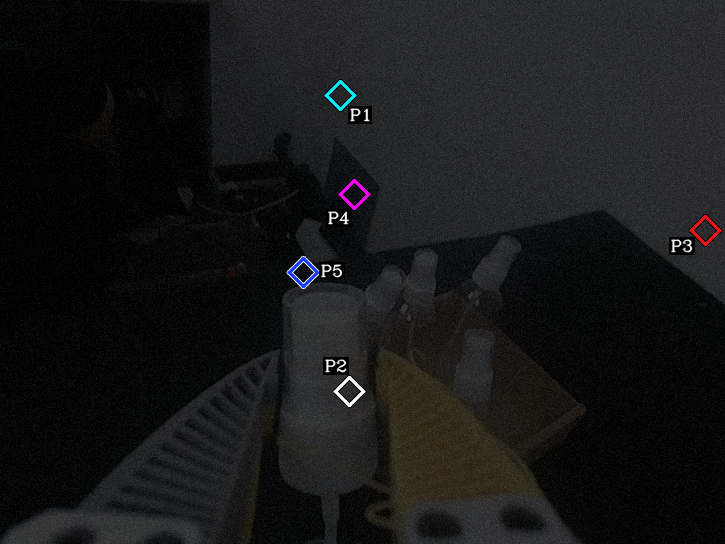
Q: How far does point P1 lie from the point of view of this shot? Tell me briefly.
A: Around 136.8 cm.
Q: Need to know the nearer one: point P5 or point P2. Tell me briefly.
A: Point P2, I think.
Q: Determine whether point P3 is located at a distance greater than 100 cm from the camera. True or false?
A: false
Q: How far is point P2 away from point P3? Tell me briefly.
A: That's roughly 65.2 cm.
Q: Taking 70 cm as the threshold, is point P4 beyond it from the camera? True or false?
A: true
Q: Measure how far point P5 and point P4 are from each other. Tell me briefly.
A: They're about 87.7 cm apart.
